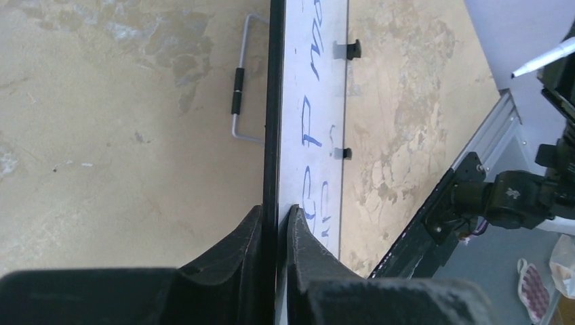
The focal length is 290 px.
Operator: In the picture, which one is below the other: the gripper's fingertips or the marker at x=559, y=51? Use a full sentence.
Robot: In the picture, the gripper's fingertips are below the marker at x=559, y=51.
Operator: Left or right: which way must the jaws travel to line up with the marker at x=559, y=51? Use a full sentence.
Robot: Relative to the end effector, the marker at x=559, y=51 falls on the right.
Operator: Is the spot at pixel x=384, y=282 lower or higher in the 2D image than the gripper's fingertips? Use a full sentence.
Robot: In the 2D image, the spot at pixel x=384, y=282 appears lower than the gripper's fingertips.
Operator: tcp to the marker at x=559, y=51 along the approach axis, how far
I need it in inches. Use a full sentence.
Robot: Measured along the approach axis, the fingertips are short of the marker at x=559, y=51 by 4.6 in.
